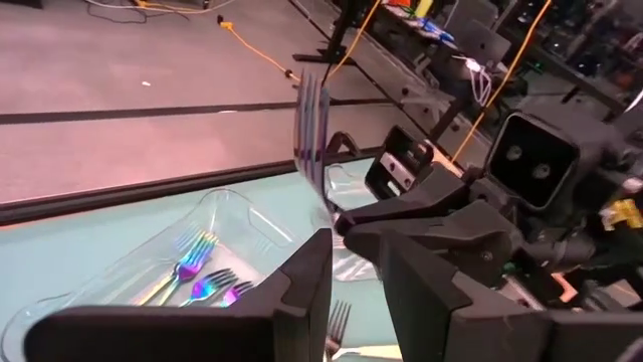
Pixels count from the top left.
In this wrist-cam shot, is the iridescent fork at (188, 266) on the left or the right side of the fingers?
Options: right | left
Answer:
left
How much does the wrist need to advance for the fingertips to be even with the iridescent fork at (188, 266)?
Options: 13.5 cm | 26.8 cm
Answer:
26.8 cm
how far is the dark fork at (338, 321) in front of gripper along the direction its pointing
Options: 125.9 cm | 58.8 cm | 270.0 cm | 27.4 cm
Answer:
27.4 cm
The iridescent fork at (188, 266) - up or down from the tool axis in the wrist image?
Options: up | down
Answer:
down
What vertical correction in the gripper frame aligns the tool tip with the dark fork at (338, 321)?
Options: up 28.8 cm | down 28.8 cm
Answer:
down 28.8 cm
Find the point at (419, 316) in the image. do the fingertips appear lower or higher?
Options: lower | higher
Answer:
higher
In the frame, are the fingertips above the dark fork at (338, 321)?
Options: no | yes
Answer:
yes
